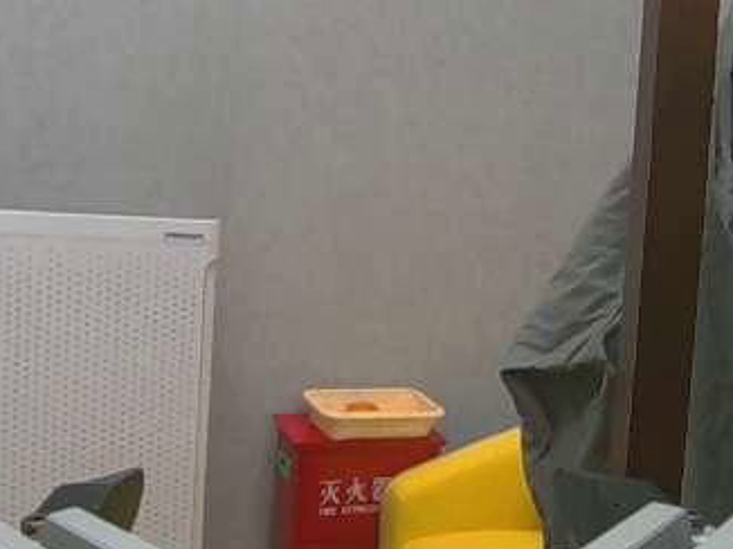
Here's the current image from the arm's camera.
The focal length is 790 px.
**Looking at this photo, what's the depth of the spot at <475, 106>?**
about 1793 mm

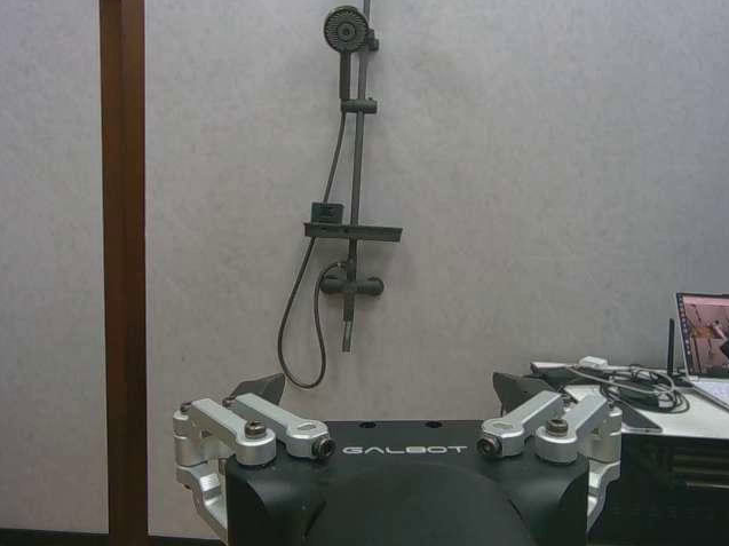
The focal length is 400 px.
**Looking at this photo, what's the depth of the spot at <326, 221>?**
about 1170 mm

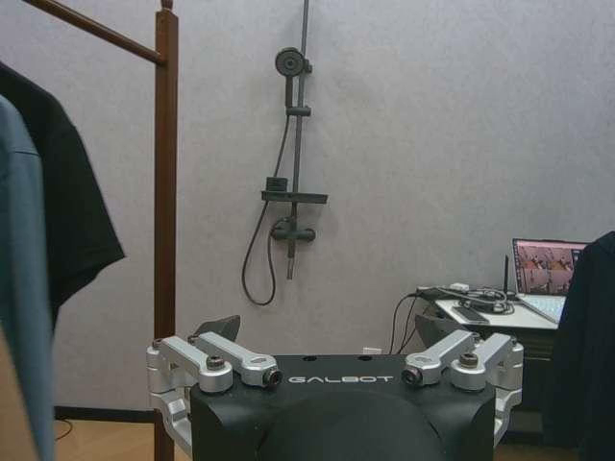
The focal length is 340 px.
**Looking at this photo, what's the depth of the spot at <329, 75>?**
about 1507 mm

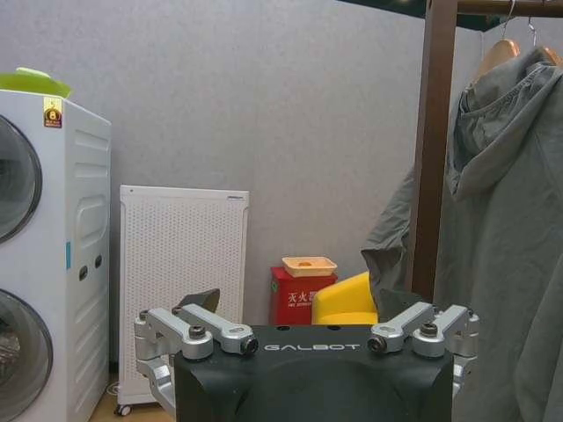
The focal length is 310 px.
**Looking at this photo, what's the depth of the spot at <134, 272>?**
about 1179 mm

